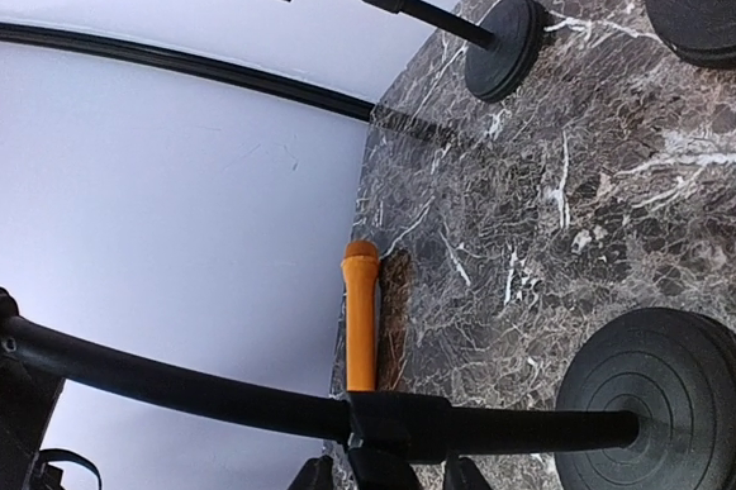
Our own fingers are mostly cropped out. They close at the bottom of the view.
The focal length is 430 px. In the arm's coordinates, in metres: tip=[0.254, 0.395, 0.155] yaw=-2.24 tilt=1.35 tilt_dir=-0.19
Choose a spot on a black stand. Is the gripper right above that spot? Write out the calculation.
Black stand: pixel (507, 41)
Going straight down, the gripper lands at: (668, 458)
Gap right in the image ≈ -0.013 m
Gap up in the image ≈ 0.330 m
Image right, in the arm's axes = (cos(yaw), sin(yaw)) = (cos(-2.24), sin(-2.24)) = (-0.620, -0.784)
Image up, in the arm's axes = (-sin(yaw), cos(yaw)) = (0.784, -0.620)
Move = gap right · image right + gap up · image up = -0.013 · (-0.620, -0.784) + 0.330 · (0.784, -0.620) = (0.267, -0.194) m
New position = tip + move = (0.254, 0.395) + (0.267, -0.194) = (0.521, 0.201) m
Distance to move = √(0.267² + (-0.194)²) = 0.330 m
Lined up (within 0.02 m)? 0.330 ≥ 0.02, so no
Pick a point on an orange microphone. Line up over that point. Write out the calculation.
Orange microphone: pixel (361, 262)
Going straight down, the gripper lands at: (668, 458)
Gap right in the image ≈ -0.316 m
Gap up in the image ≈ 0.284 m
Image right, in the arm's axes = (cos(yaw), sin(yaw)) = (cos(-2.24), sin(-2.24)) = (-0.620, -0.784)
Image up, in the arm's axes = (-sin(yaw), cos(yaw)) = (0.784, -0.620)
Move = gap right · image right + gap up · image up = -0.316 · (-0.620, -0.784) + 0.284 · (0.784, -0.620) = (0.419, 0.072) m
New position = tip + move = (0.254, 0.395) + (0.419, 0.072) = (0.673, 0.467) m
Distance to move = √(0.419² + 0.072²) = 0.425 m
Lined up to begin with (within 0.02 m)? 0.425 ≥ 0.02, so no
